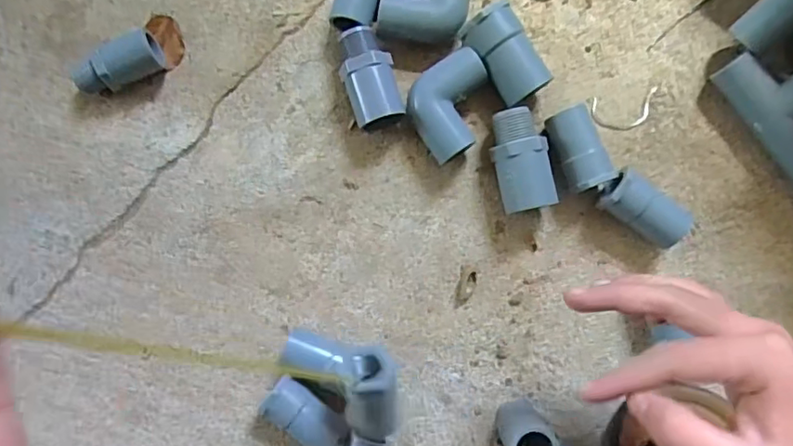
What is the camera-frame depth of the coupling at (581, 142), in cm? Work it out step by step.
Opposite edges: (563, 110), (599, 186)
Real span across the view ≈ 5.4 cm
Span in pixels = √((599 - 563)² + (186 - 110)²) = 84 px
Focal length ≈ 580 px
Depth = focal length × real span / span in pixels = 580 × 5.4 / 84 = 37.3 cm
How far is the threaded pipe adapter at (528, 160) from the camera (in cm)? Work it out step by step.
Opposite edges: (510, 108), (531, 209)
Real span across the view ≈ 6.6 cm
Span in pixels = √((531 - 510)² + (209 - 108)²) = 103 px
Depth = focal length × real span / span in pixels = 580 × 6.6 / 103 = 37.2 cm
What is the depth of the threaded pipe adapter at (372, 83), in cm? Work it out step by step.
Opposite edges: (352, 27), (384, 123)
Real span across the view ≈ 6.6 cm
Span in pixels = √((384 - 352)² + (123 - 27)²) = 101 px
Depth = focal length × real span / span in pixels = 580 × 6.6 / 101 = 37.9 cm
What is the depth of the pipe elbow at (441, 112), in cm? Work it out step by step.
Opposite edges: (413, 124), (488, 75)
Real span across the view ≈ 5.8 cm
Span in pixels = √((488 - 413)² + (124 - 75)²) = 90 px
Depth = focal length × real span / span in pixels = 580 × 5.8 / 90 = 37.4 cm
